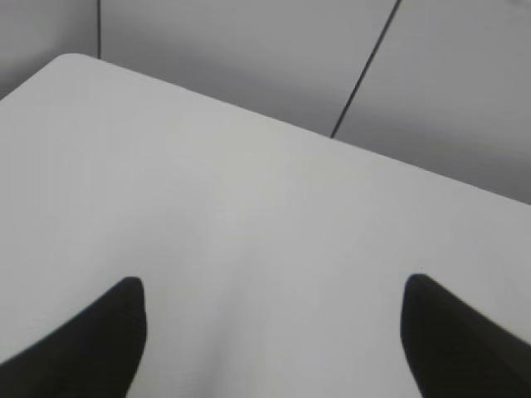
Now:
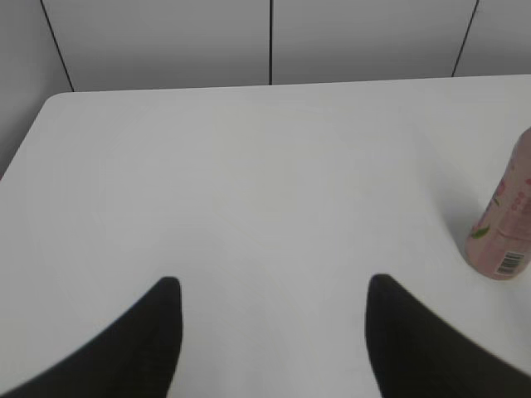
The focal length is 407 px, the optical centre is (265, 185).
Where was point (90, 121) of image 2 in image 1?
[95, 105]
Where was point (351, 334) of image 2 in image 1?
out of view
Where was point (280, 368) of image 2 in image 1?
out of view
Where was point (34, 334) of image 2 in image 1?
out of view
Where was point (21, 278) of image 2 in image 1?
out of view
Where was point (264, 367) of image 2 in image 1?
out of view
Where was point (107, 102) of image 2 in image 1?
[128, 87]
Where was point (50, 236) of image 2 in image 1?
out of view
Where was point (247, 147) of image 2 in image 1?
[280, 223]
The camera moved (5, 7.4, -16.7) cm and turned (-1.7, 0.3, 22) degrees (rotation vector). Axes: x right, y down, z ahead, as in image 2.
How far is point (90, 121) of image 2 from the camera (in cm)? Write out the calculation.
Match in image 1: (95, 105)
Lens distortion: small
With the camera's turn undone = (95, 105) rotated by (1.7, -0.3, -22) degrees = (72, 163)
Parallax in y = 163 − 121 = 42 px
Pixels from centre = 163 − 185 = -22 px
Depth = (focal length × move down − pixels from centre × move ahead) / parallax = (407 × 7.4 − (-22) × (-16.7)) / 42 = (3011.8 − 367.4) / 42 = 2644.4 / 42 = 63.0 cm
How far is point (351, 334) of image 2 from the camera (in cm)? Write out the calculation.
Match in image 1: out of view, so can't triangulate
Estimated depth ≈ 37.5 cm
